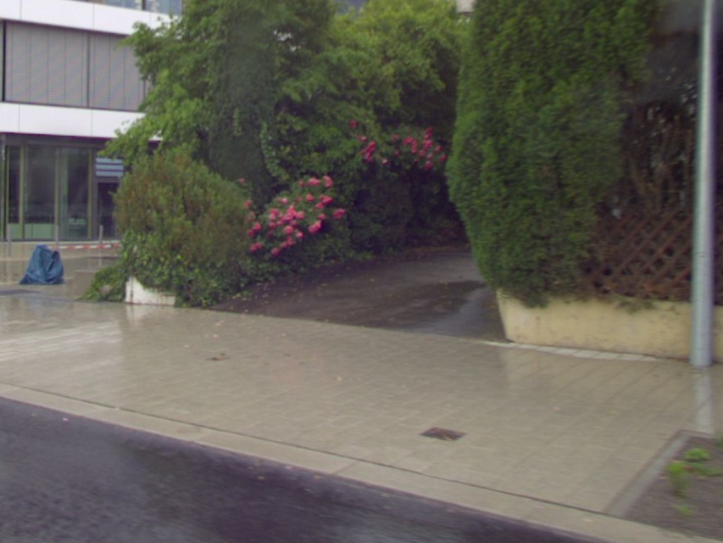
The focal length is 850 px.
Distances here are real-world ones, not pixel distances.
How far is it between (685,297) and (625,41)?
224 centimetres

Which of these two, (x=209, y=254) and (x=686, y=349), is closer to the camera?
(x=686, y=349)

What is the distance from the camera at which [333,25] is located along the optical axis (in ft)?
47.2

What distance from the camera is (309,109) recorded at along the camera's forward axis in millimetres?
13974

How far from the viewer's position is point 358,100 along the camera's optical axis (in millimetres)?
15300

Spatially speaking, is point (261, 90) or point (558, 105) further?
point (261, 90)

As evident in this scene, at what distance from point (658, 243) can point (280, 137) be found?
648cm

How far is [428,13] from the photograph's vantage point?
17570 millimetres

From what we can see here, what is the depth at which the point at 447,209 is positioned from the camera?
18.4 m

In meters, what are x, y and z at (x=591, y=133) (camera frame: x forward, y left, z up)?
(7.70, -1.89, 1.15)

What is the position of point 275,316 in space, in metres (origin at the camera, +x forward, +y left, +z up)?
(10.46, 1.07, -0.53)

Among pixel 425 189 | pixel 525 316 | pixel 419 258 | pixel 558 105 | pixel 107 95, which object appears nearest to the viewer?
pixel 558 105

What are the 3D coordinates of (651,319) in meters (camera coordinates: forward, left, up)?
(8.27, -2.47, -0.38)

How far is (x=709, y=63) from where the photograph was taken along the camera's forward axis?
9.31 metres

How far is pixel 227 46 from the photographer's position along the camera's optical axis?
12.6m

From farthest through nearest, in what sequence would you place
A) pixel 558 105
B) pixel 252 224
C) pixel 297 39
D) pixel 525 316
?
pixel 297 39
pixel 252 224
pixel 525 316
pixel 558 105

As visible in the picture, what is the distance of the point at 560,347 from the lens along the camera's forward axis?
8.60 m

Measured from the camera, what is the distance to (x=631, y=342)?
835 centimetres

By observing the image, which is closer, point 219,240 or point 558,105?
point 558,105

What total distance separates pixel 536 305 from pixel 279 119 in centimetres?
580

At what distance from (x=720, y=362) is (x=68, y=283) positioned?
1141cm

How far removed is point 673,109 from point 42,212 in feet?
148

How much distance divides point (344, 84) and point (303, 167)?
6.06ft
